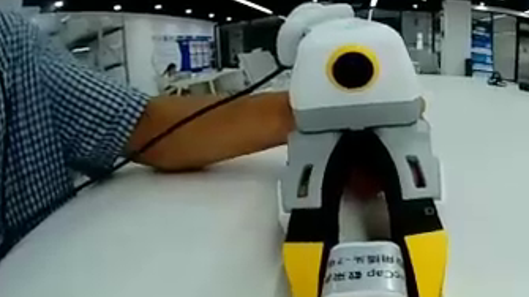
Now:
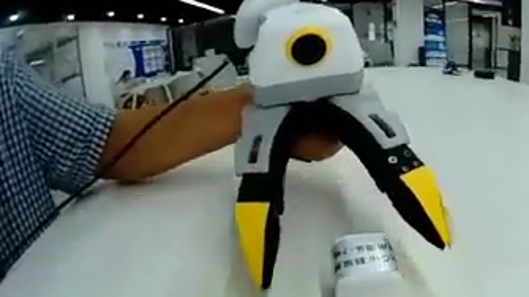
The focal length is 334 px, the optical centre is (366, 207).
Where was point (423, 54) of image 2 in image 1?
[470, 66]
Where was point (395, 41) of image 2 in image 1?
[442, 52]
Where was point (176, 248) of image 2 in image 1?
[185, 239]
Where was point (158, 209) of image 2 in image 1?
[177, 197]
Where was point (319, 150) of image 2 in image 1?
moved
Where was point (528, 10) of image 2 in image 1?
out of view
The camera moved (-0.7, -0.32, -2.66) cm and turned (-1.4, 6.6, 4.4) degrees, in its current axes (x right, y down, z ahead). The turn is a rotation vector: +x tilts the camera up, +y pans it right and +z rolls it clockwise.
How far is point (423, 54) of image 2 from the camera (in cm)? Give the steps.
Same point in image 1: (470, 66)
Lens distortion: too large to triangulate
Depth ~ 624.1 cm
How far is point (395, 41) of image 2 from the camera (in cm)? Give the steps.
Same point in image 1: (442, 52)
Lens distortion: too large to triangulate
Depth ~ 615.1 cm
